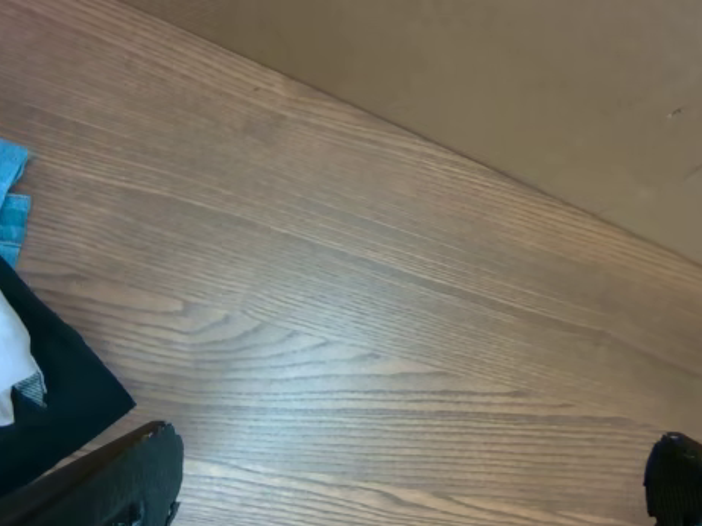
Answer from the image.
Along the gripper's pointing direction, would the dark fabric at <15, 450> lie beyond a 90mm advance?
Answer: Yep
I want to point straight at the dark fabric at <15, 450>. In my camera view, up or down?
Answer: Down
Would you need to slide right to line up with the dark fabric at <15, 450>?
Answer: Nope
